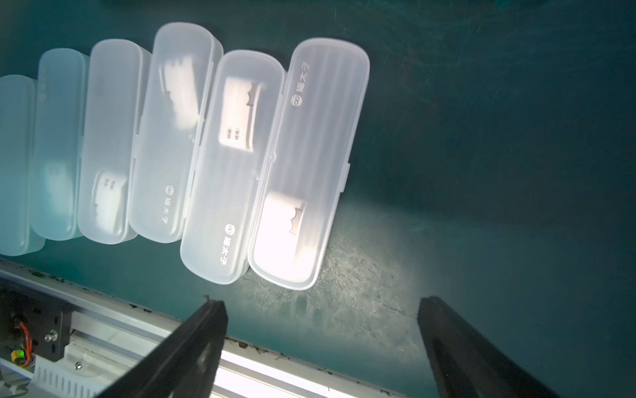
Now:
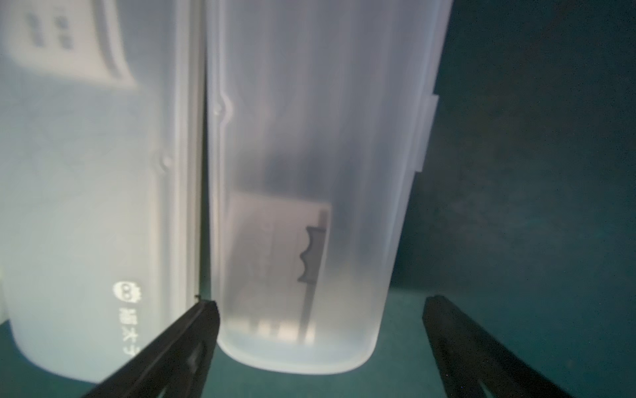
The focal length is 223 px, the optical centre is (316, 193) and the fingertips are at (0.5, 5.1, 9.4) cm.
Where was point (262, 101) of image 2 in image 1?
[288, 156]
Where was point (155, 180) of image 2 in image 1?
[252, 184]
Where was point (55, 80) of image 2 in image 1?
[229, 148]
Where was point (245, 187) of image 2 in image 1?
[275, 189]
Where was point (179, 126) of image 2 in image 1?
[264, 165]
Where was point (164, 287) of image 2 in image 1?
[245, 228]
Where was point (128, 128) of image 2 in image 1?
[247, 166]
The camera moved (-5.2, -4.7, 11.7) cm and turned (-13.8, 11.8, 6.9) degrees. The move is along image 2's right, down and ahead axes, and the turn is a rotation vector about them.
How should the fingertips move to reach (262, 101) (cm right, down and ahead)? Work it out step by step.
Match in image 1: (288, 156)
Lens distortion: small, but non-square pixels can throw off triangulation
Depth ≈ 8.3 cm
Right of the camera ≈ -2.0 cm
Down from the camera ≈ -3.2 cm
From the fingertips = (right, down, depth) - fingertips = (-2.0, -3.2, 8.3) - (0.5, 5.1, 9.4) = (-2.5, -8.3, -1.1) cm
Between the fingers? no
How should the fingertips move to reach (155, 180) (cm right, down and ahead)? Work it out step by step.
Match in image 1: (252, 184)
Lens distortion: small
Corrected for the turn = (252, 184) rotated by (13.8, -11.8, -6.9) degrees = (190, 137)
Shift in y = 137 - 180 = -43 px
Pixels from centre = 137 - 193 = -56 px
Depth = (focal length × move down - pixels from centre × move ahead) / shift = (223 × (-4.7) - (-56) × 11.7) / (-43) = (-1048.1 - (-655.2)) / (-43) = -392.9 / (-43) = 9.1 cm
Right of the camera = (x - centre x) × depth / focal length = (155 - 316) × 9.1 / 223 = -6.6 cm
Down from the camera = (y - centre y) × depth / focal length = (180 - 193) × 9.1 / 223 = -0.5 cm
From the fingertips = (right, down, depth) - fingertips = (-6.6, -0.5, 9.1) - (0.5, 5.1, 9.4) = (-7.1, -5.6, -0.3) cm
Between the fingers? no
